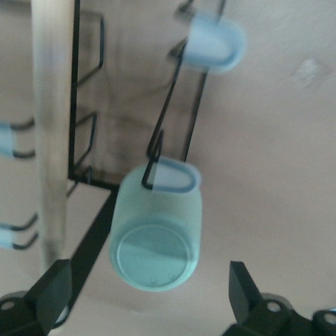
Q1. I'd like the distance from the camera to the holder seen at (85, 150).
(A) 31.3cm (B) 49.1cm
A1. (A) 31.3cm

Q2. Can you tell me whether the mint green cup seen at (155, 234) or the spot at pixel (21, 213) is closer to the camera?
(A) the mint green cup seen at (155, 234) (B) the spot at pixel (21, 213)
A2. (A) the mint green cup seen at (155, 234)

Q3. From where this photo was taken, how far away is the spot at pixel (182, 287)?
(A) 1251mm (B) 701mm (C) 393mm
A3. (C) 393mm

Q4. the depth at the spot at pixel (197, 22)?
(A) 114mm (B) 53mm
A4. (A) 114mm

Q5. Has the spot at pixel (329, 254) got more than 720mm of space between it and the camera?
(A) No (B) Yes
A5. (A) No

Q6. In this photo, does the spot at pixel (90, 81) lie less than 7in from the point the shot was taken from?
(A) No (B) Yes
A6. (A) No

